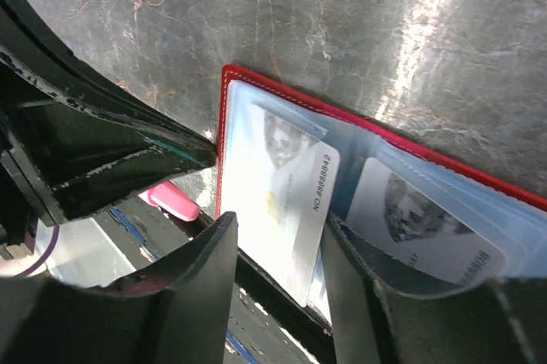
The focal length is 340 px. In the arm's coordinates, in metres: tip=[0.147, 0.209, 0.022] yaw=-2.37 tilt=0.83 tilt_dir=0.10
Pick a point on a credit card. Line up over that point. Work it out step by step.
Credit card: at (289, 195)
Spot straight below the gripper: (284, 214)
Error right in the picture ≈ 0.003 m
Error up in the picture ≈ 0.011 m
Picture right, in the arm's axes = (cos(yaw), sin(yaw)) = (cos(-2.37), sin(-2.37)) = (-0.717, -0.697)
Picture up, in the arm's axes = (-sin(yaw), cos(yaw)) = (0.697, -0.717)
Move = error right × picture right + error up × picture up = 0.003 × (-0.717, -0.697) + 0.011 × (0.697, -0.717) = (0.006, -0.010) m
Target = tip + move = (0.147, 0.209) + (0.006, -0.010) = (0.153, 0.199) m
Length of the move = √(0.006² + (-0.010)²) = 0.012 m
Already lined up (within 0.02 m)? 0.012 < 0.02, so yes
